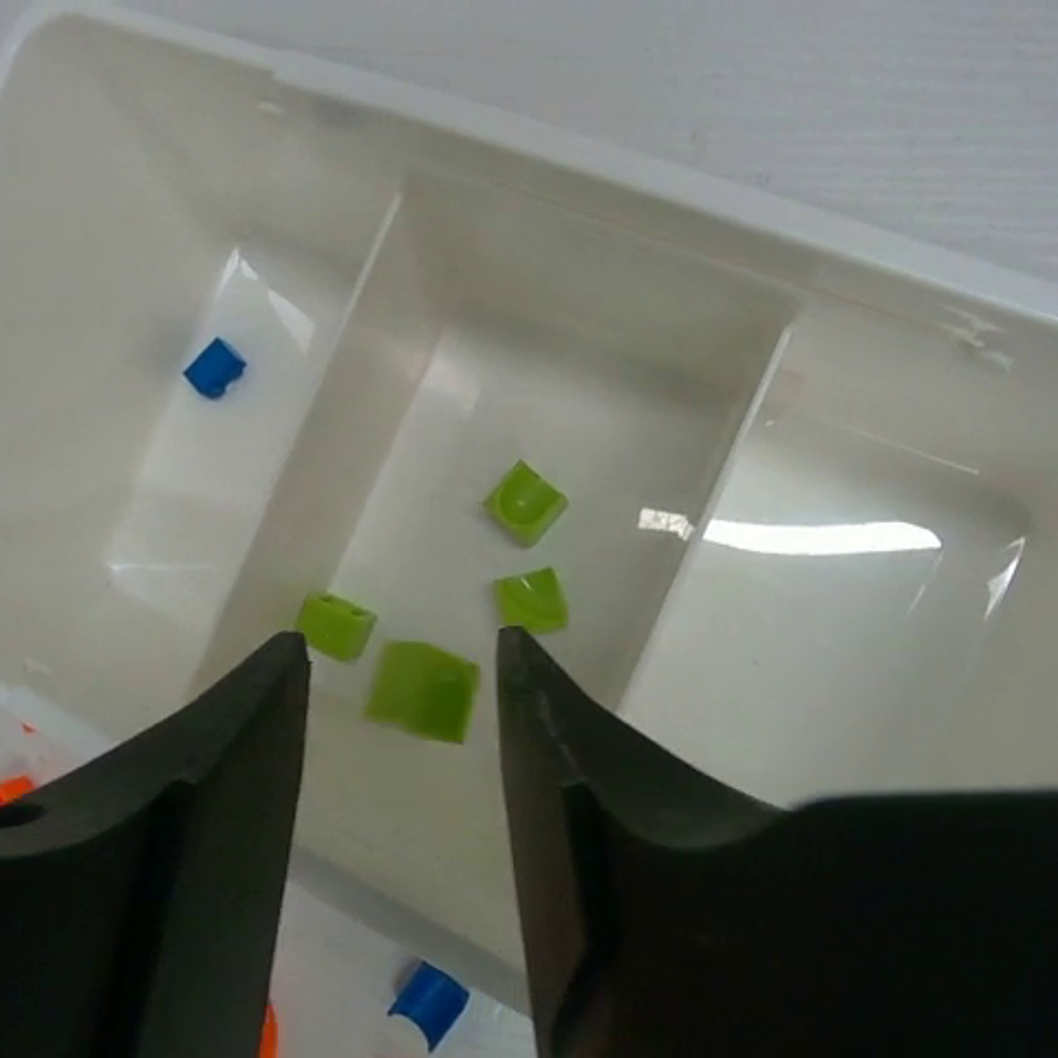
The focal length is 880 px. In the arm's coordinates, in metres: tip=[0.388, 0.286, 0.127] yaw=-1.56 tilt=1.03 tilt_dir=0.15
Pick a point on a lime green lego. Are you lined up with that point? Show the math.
Lime green lego: pixel (424, 684)
Going straight down, the gripper lands at: (496, 651)
Offset right in the image ≈ -0.020 m
Offset up in the image ≈ -0.009 m
Image right, in the arm's axes = (cos(yaw), sin(yaw)) = (cos(-1.56), sin(-1.56)) = (0.011, -1.000)
Image up, in the arm's axes = (-sin(yaw), cos(yaw)) = (1.000, 0.011)
Move = offset right × image right + offset up × image up = -0.020 × (0.011, -1.000) + (-0.009) × (1.000, 0.011) = (-0.009, 0.020) m
Target = tip + move = (0.388, 0.286) + (-0.009, 0.020) = (0.379, 0.306) m
Distance to move = √((-0.009)² + 0.020²) = 0.022 m
Lined up (within 0.02 m)? 0.022 ≥ 0.02, so no
